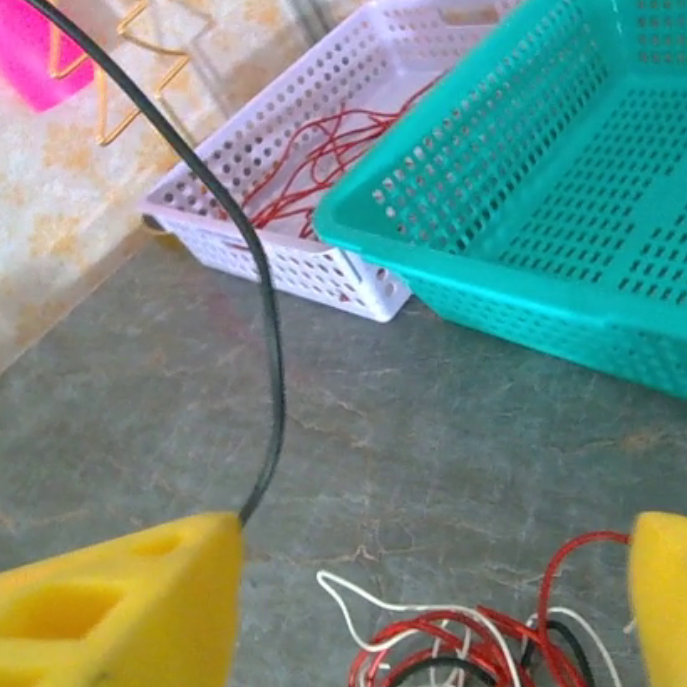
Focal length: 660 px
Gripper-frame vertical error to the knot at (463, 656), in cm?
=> down by 18.6
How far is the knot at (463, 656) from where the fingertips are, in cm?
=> 21.9
